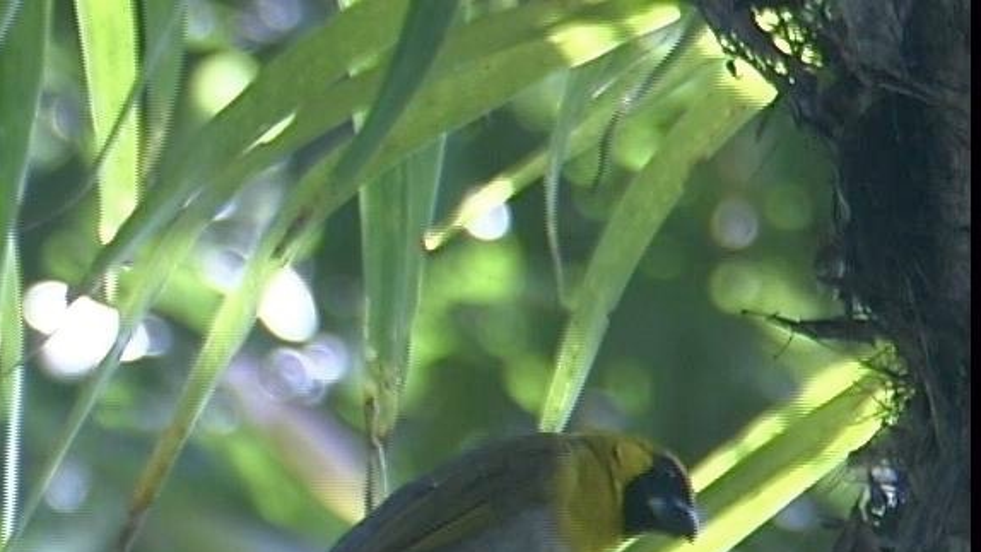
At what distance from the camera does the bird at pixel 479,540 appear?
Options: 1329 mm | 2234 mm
1329 mm
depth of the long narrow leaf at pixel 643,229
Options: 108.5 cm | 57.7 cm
108.5 cm
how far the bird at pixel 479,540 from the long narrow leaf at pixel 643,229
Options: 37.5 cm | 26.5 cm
26.5 cm
